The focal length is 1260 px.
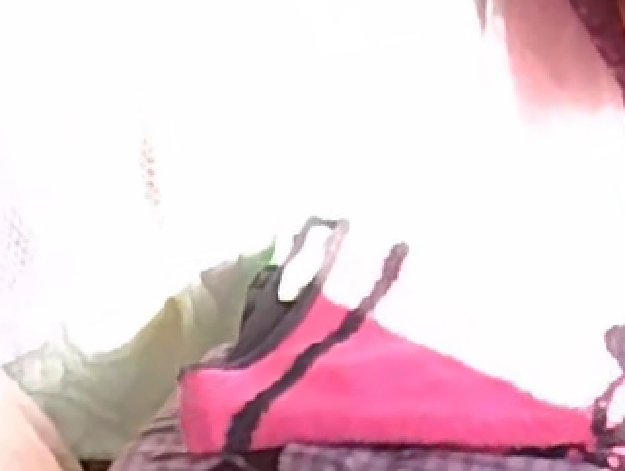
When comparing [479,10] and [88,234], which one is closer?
[479,10]

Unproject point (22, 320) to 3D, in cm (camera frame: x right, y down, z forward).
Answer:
(-20.6, 6.0, 93.1)

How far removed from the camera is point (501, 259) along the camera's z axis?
0.84 metres

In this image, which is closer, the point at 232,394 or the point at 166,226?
the point at 232,394

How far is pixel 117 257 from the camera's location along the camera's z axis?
2.911ft

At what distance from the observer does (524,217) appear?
0.84 m

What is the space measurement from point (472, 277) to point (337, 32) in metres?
0.19

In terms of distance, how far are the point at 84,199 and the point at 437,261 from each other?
0.24 meters

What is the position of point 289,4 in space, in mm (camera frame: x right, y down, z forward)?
(-15, -150, 819)

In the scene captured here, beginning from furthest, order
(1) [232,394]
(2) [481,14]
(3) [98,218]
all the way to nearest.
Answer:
(3) [98,218], (2) [481,14], (1) [232,394]

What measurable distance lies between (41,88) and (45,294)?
0.15 metres

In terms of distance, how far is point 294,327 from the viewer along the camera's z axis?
0.68m

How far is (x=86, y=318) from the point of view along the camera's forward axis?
2.999 ft

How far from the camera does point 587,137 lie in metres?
0.83

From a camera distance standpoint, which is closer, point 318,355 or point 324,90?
point 318,355

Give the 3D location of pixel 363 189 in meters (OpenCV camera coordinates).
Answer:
(0.034, -0.031, 0.844)

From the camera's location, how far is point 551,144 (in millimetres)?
818

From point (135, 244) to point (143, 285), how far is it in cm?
3.0

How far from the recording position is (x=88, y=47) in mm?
843

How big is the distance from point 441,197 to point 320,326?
0.19 meters

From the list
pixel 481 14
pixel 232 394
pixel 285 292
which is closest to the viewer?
pixel 232 394

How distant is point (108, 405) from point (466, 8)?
0.38m

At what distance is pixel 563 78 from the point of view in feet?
2.64
